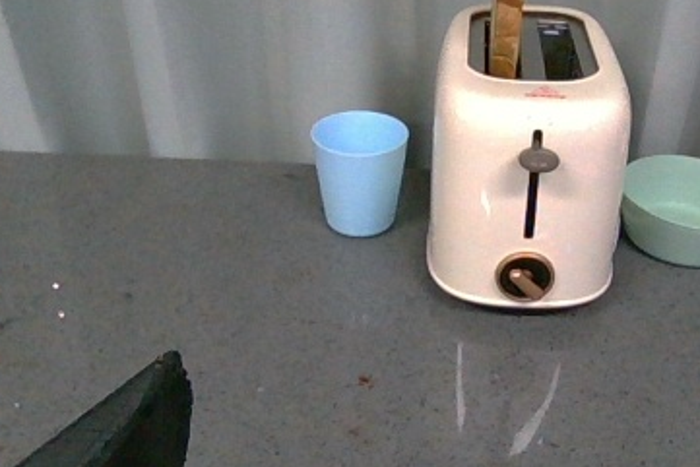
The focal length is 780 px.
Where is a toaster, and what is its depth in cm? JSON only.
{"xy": [528, 148], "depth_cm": 47.8}
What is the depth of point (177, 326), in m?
0.537
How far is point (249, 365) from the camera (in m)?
0.507
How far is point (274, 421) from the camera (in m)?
0.466
